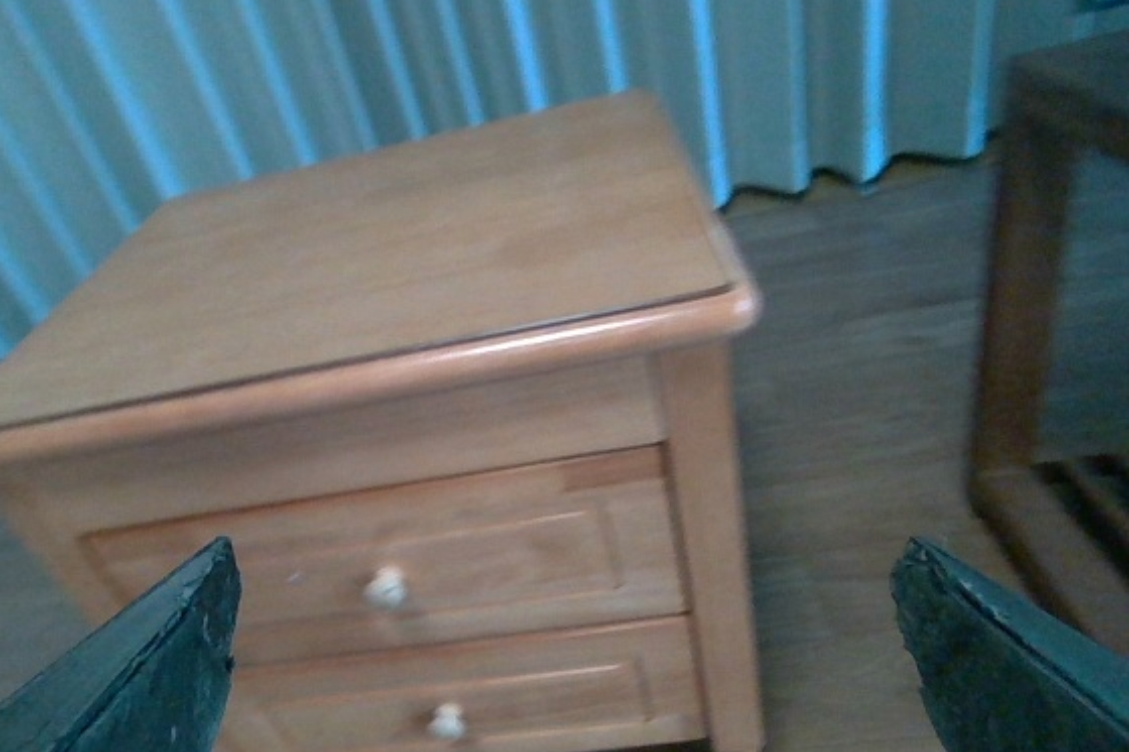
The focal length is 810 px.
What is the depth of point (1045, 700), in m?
0.08
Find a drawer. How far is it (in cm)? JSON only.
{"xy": [601, 688], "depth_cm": 58.3}
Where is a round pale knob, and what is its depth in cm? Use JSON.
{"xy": [388, 589], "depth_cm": 51.2}
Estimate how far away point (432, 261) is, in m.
0.51
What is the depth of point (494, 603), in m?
0.53
